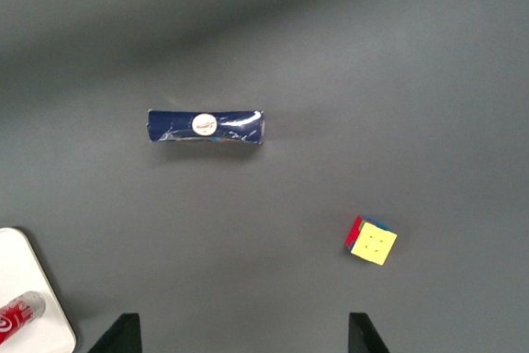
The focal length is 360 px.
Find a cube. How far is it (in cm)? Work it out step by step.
Pixel: (370, 241)
Edge pixels: (350, 230), (389, 250)
Span in pixels = √((389 − 350)² + (250 − 230)²) = 44 px
Actual span ≈ 7.0 cm
Distance = focal length × actual span / span in pixels = 360 × 7.0 / 44 = 57.3 cm
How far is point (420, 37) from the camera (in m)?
0.565
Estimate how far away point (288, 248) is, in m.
0.630
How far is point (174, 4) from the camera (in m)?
0.565
